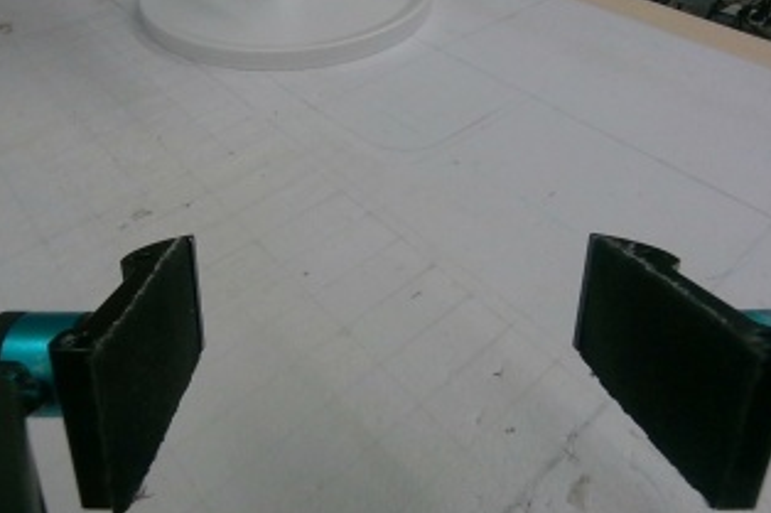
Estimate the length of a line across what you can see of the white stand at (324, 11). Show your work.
True size: about 19.2 cm
Opposite edges: (141, 11), (426, 11)
Size in the image = 426 - 141 = 285 px
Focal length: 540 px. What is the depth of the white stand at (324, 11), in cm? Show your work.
Distance from the camera = focal length * true size / size in the image = 540 * 19.2 / 285 = 36.4 cm
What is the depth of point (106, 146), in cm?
27.5
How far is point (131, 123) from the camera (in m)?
0.289
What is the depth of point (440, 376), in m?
0.180
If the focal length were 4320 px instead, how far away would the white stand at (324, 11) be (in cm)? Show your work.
Distance from the camera = focal length * true size / size in the image = 4320 * 19.2 / 285 = 291.0 cm
